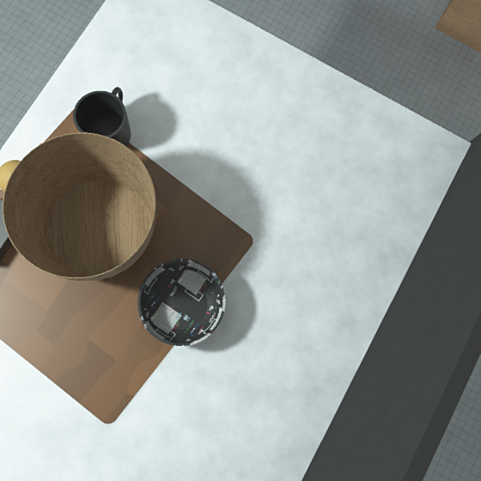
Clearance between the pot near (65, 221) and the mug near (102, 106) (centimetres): 3 cm
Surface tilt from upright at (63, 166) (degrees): 10°
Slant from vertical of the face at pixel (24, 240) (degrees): 7°
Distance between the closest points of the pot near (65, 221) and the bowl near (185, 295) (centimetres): 3 cm
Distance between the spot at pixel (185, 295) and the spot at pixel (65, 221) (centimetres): 26 cm
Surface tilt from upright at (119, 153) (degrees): 5°
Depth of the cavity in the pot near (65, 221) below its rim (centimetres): 17 cm
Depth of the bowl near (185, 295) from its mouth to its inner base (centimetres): 5 cm
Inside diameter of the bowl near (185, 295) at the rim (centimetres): 15 cm
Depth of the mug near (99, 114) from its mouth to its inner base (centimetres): 9 cm
